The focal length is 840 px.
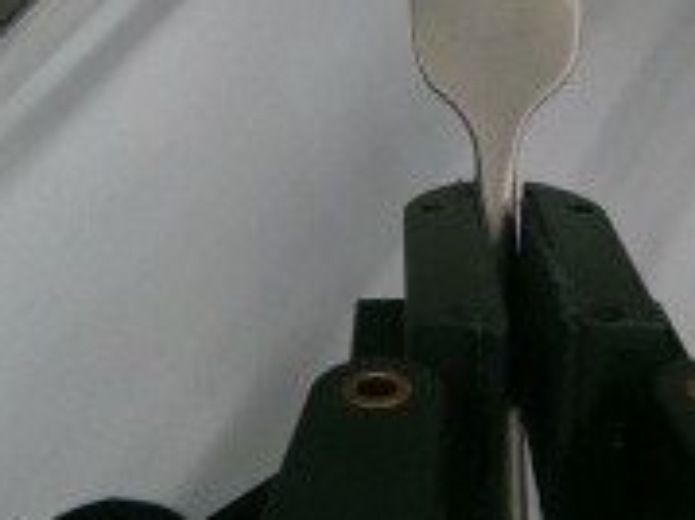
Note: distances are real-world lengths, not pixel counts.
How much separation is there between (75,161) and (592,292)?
12.8 centimetres

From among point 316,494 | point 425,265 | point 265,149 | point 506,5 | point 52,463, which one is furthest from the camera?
point 265,149

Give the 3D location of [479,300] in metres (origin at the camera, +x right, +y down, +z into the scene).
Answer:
(0.013, 0.004, 0.082)

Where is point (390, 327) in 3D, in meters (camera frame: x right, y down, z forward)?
(0.005, 0.007, 0.089)

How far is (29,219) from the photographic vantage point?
0.172 m

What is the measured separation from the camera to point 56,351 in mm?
158

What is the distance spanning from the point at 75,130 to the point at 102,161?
1.1 centimetres

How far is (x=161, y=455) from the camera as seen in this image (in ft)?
0.485

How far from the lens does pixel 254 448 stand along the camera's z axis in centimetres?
14.7

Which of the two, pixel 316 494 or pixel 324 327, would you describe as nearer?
pixel 316 494

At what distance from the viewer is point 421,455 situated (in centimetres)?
6.2

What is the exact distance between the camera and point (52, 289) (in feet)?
0.537

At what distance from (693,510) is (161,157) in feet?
0.455

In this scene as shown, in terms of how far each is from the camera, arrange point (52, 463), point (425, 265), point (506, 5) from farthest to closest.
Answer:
point (52, 463)
point (506, 5)
point (425, 265)

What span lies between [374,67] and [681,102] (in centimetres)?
6.8

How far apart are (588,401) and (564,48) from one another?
0.166ft

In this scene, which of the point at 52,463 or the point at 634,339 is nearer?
the point at 634,339

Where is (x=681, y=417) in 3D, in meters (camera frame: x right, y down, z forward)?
(0.026, 0.012, 0.064)

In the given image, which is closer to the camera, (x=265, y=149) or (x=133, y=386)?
(x=133, y=386)

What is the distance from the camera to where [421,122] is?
0.582 ft

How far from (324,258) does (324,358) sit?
2.1 centimetres

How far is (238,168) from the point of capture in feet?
0.572

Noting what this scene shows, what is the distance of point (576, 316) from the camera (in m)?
0.075
